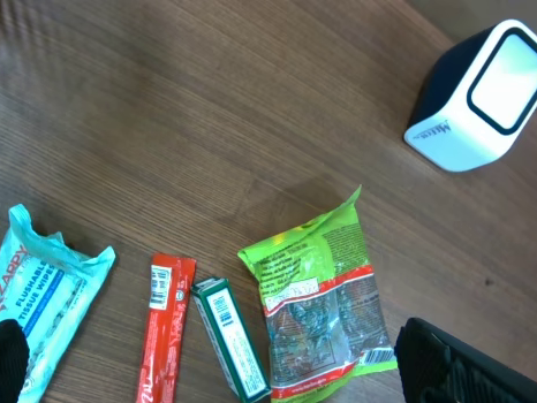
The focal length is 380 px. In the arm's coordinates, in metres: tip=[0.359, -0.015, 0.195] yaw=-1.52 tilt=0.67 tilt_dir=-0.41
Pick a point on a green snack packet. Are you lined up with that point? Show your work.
Green snack packet: pixel (309, 265)
Going straight down, the gripper lands at: (123, 284)
Gap right in the image ≈ 0.142 m
Gap up in the image ≈ 0.016 m
Image right, in the arm's axes = (cos(yaw), sin(yaw)) = (cos(-1.52), sin(-1.52)) = (0.051, -0.999)
Image up, in the arm's axes = (-sin(yaw), cos(yaw)) = (0.999, 0.051)
Move = gap right × image right + gap up × image up = 0.142 × (0.051, -0.999) + 0.016 × (0.999, 0.051) = (0.023, -0.141) m
New position = tip + move = (0.359, -0.015) + (0.023, -0.141) = (0.382, -0.156) m
Length of the move = √(0.023² + (-0.141)²) = 0.143 m
Lined up (within 0.02 m)? 0.143 ≥ 0.02, so no
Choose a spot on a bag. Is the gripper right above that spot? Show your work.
Bag: pixel (40, 289)
Going straight down, the gripper lands at: (123, 284)
Gap right in the image ≈ -0.056 m
Gap up in the image ≈ 0.000 m
Image right, in the arm's axes = (cos(yaw), sin(yaw)) = (cos(-1.52), sin(-1.52)) = (0.051, -0.999)
Image up, in the arm's axes = (-sin(yaw), cos(yaw)) = (0.999, 0.051)
Move = gap right × image right + gap up × image up = -0.056 × (0.051, -0.999) + 0.000 × (0.999, 0.051) = (-0.003, 0.056) m
New position = tip + move = (0.359, -0.015) + (-0.003, 0.056) = (0.356, 0.041) m
Length of the move = √((-0.003)² + 0.056²) = 0.056 m
Lined up (within 0.02 m)? 0.056 ≥ 0.02, so no
